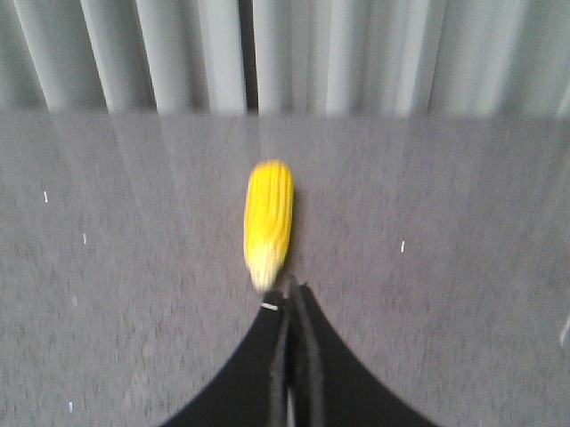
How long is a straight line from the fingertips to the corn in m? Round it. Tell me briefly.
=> The distance separating the corn from the fingertips is 0.32 metres.
